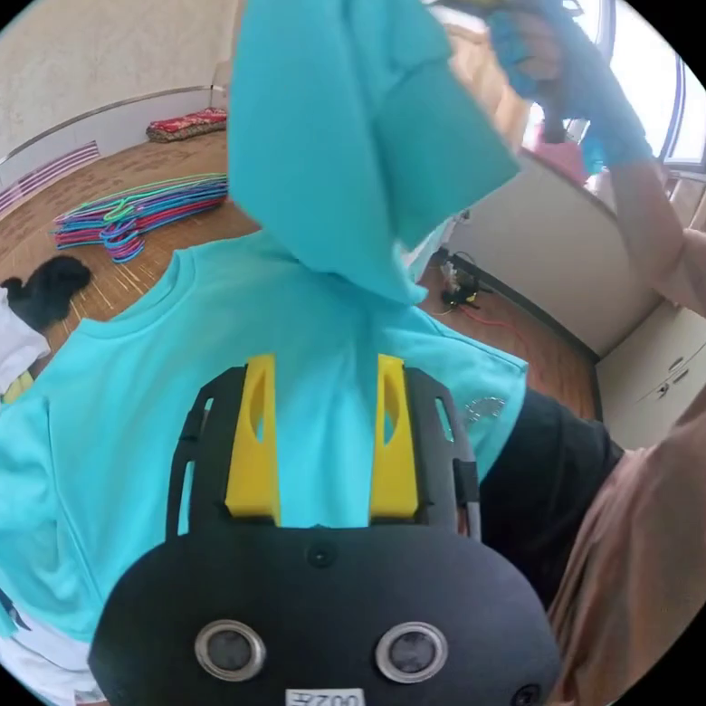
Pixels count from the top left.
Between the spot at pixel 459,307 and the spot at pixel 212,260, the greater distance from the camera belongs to the spot at pixel 459,307.
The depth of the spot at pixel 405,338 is 0.39 m.
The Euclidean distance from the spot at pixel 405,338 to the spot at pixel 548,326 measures 2.31 m.
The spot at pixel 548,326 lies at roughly 1.95 m from the camera.
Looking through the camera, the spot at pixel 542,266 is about 1.64 m away.
